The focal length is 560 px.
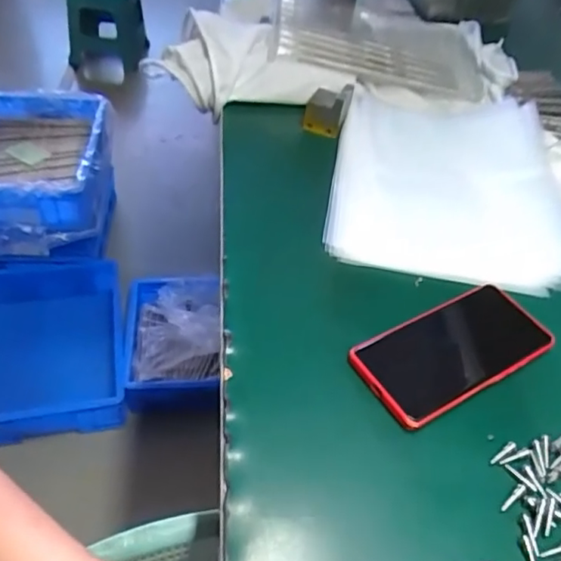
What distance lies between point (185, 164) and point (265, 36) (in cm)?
114.5

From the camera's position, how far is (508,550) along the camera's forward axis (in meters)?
0.35

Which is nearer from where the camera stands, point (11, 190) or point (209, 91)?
point (209, 91)

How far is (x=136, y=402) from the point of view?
116.8 cm

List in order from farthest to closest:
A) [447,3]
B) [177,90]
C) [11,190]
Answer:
[177,90]
[11,190]
[447,3]

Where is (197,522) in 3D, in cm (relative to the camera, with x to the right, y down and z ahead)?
(-6.2, 18.1, 42.2)

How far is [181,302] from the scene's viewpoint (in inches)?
47.55

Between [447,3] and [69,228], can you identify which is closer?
[447,3]

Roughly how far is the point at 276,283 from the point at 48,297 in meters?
0.75

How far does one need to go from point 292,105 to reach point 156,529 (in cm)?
48.2

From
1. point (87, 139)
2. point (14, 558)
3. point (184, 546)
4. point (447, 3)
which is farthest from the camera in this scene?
point (87, 139)

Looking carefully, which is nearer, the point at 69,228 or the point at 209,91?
the point at 209,91

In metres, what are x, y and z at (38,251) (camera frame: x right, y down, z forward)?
(-0.534, -0.064, 1.237)

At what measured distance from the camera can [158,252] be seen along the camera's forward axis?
1910mm

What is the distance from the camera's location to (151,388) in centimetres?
112.2

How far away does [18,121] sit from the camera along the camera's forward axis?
129.3 centimetres

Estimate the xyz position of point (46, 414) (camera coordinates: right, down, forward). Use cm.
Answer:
(-44.1, 25.3, 105.7)

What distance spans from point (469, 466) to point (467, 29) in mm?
634

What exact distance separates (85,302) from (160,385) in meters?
0.37

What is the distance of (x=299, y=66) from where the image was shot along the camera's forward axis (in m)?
0.65

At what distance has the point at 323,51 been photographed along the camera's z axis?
2.233 feet

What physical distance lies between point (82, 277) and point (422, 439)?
1.10 m

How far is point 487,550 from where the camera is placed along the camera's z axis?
34.6 cm
